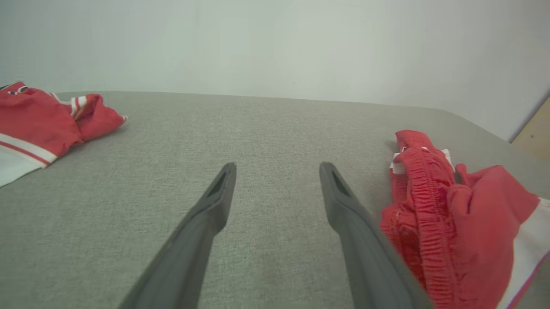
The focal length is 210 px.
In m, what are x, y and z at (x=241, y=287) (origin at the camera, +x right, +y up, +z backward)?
(-0.024, -0.101, -0.152)

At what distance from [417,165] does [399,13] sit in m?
0.613

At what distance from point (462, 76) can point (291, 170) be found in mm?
905

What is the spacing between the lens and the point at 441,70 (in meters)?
0.725

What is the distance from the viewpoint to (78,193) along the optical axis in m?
0.188

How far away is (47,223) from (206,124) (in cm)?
19.5

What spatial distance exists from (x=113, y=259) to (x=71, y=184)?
9.8 cm

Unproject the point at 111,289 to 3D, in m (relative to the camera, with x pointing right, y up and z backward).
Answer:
(-0.113, -0.097, -0.139)

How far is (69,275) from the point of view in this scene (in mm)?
141

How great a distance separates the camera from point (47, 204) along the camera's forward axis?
0.176 m

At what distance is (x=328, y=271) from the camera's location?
0.169m

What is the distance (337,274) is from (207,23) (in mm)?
564

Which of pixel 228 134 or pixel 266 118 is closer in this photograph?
pixel 228 134

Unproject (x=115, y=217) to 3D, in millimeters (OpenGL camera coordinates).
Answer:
(-136, -58, -176)

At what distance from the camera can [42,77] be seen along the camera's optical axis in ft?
1.562

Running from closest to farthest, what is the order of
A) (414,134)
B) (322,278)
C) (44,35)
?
(322,278) → (414,134) → (44,35)

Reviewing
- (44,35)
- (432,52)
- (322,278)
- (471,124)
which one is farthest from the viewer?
(432,52)

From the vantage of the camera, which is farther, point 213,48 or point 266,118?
point 213,48

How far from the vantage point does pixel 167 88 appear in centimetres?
55.6

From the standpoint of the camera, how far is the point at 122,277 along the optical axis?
146 millimetres

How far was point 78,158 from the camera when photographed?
8.72 inches

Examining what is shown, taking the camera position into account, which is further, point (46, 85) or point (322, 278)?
point (46, 85)

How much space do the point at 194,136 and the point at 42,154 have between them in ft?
0.505
